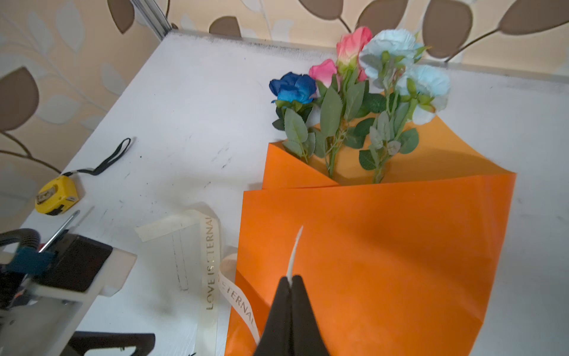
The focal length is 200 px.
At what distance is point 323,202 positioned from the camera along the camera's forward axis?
0.258 metres

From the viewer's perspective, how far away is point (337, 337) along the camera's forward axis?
211mm

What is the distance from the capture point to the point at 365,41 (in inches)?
12.06

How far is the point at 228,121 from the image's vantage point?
36.6 cm

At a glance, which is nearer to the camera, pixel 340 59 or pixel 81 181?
pixel 340 59

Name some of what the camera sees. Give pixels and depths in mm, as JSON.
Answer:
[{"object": "yellow tape measure", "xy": [57, 194], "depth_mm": 336}, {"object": "screwdriver", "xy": [60, 230], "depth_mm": 332}]

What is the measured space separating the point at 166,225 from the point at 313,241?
9.02 inches

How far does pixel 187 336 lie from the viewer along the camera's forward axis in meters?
0.247

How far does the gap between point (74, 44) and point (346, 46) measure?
544mm

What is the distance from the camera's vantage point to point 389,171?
0.928 ft

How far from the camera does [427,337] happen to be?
0.612 feet

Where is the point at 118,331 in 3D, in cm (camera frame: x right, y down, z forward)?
(-22.6, 19.5, 26.2)

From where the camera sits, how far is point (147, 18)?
50.6cm

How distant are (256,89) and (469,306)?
408mm

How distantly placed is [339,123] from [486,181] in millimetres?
174

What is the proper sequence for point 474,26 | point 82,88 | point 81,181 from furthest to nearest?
point 82,88
point 81,181
point 474,26

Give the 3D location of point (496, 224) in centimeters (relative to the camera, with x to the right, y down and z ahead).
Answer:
(20.6, 4.8, 19.9)

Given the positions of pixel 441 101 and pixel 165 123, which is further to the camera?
pixel 165 123
